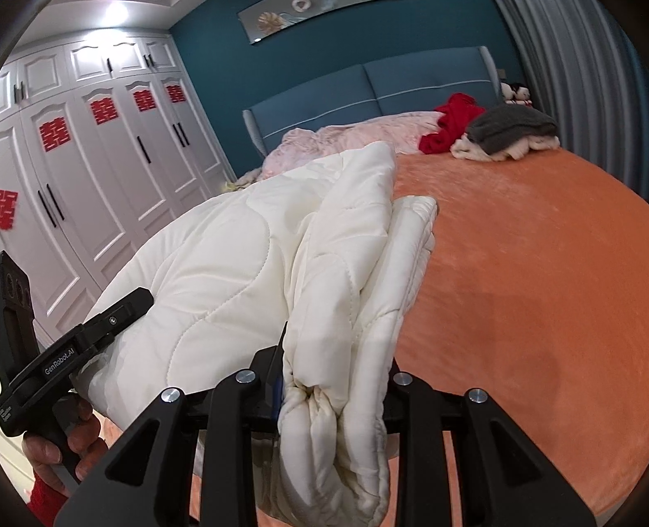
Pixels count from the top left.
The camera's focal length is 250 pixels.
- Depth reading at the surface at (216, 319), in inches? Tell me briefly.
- The range from the camera to the surface at (216, 319) is 4.5 inches.
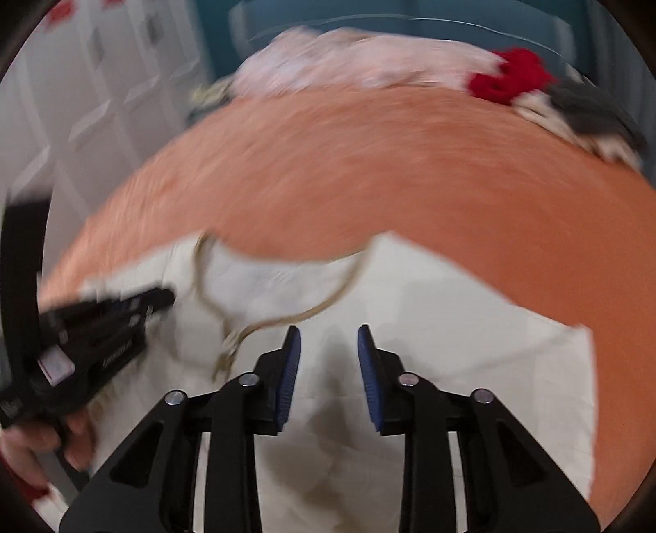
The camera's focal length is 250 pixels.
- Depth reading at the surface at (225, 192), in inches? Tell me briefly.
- The range from the camera to the surface at (225, 192) is 13.2 inches.
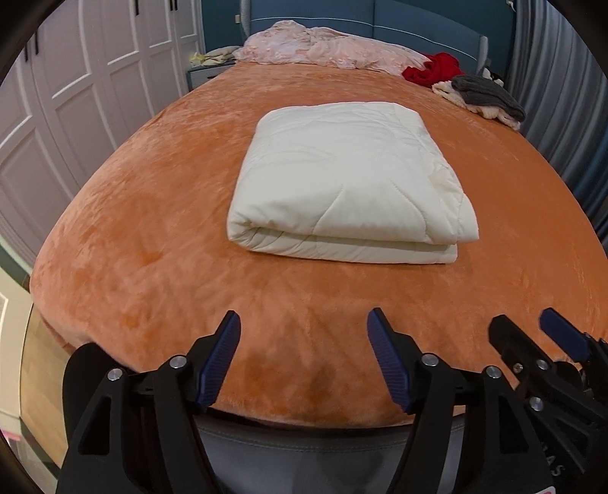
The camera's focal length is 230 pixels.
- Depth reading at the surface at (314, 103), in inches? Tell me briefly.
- The range from the camera to the surface at (314, 103) is 21.4 inches.
